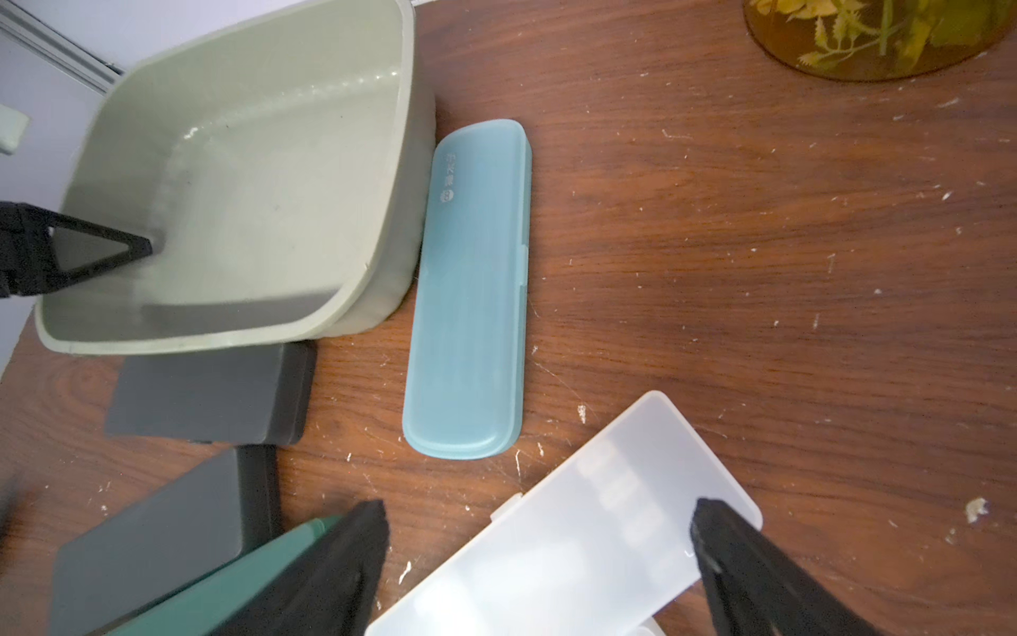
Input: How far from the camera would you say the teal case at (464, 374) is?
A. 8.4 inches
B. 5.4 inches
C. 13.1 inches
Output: A
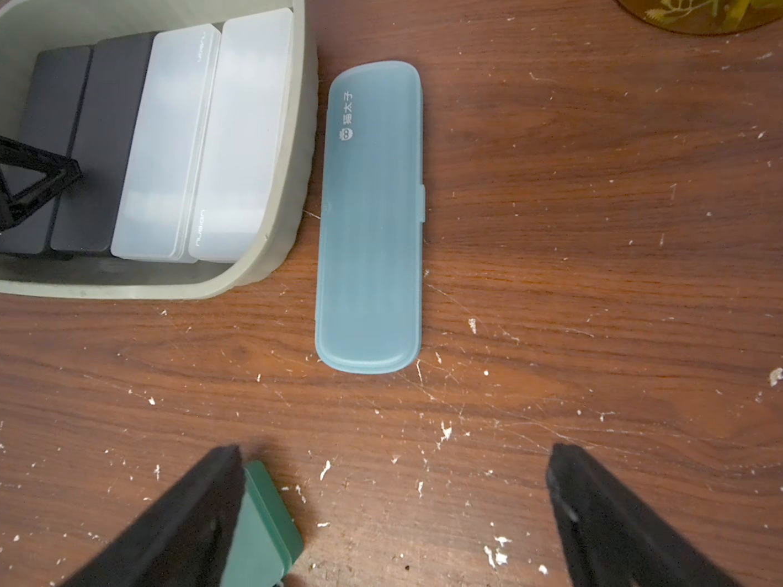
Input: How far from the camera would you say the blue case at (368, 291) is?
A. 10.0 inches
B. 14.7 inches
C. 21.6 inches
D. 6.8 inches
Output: A
